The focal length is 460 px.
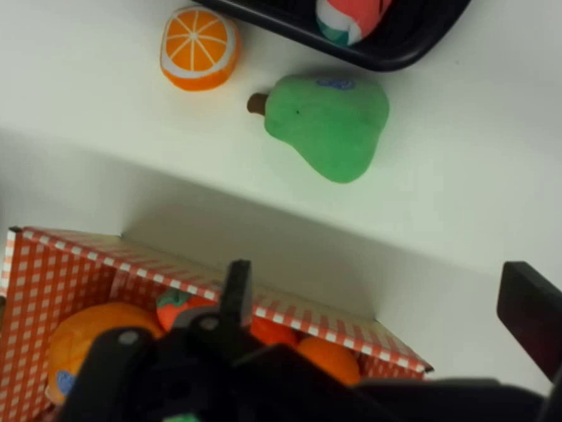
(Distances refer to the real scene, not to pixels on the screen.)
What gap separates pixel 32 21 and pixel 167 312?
249 millimetres

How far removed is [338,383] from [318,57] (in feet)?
0.922

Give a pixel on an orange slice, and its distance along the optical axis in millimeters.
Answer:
[198,46], 303 millimeters

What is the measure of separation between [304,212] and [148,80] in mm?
156

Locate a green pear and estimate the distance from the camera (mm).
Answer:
(332, 122), 280 mm

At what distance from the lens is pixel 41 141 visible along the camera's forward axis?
378 mm

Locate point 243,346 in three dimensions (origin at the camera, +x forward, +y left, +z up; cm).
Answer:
(10.3, 0.8, -3.0)

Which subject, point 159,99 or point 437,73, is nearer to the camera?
point 437,73

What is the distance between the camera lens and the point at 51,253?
0.315m

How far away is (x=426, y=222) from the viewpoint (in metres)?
0.338

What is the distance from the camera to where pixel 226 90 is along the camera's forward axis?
34.5cm

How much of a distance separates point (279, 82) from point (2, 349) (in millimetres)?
253

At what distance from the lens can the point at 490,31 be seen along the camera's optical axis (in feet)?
1.015

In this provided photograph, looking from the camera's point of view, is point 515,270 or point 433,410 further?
point 515,270

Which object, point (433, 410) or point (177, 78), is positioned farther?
point (177, 78)

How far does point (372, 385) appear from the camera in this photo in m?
0.096

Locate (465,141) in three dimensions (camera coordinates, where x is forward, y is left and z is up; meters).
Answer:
(0.324, -0.130, 0.049)

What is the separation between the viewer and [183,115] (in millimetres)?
354

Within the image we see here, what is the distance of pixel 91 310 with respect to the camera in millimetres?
328
